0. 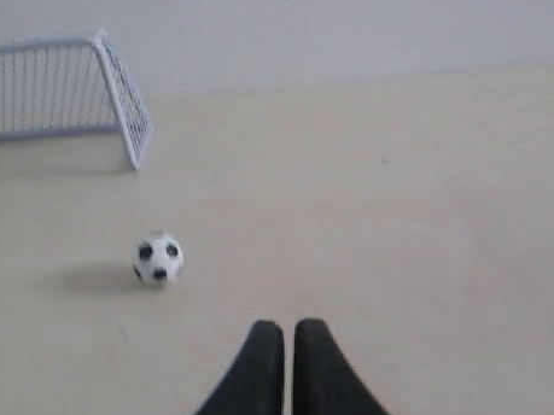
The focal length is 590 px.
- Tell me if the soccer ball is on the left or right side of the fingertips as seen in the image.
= left
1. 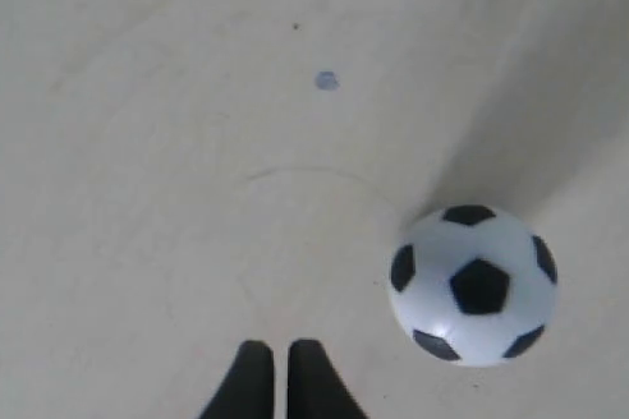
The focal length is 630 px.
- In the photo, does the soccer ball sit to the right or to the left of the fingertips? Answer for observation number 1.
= right
